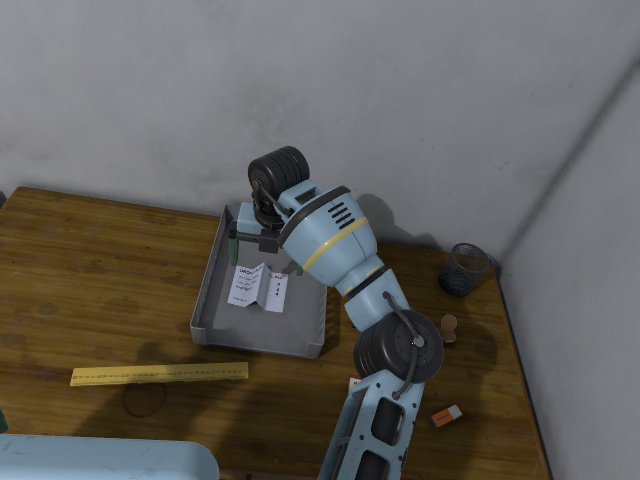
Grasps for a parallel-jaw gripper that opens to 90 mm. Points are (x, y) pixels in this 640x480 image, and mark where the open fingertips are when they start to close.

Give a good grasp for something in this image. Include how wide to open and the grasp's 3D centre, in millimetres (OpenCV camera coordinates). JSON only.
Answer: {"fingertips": [[439, 405], [454, 427]], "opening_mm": 48, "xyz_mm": [243, 339, 896]}

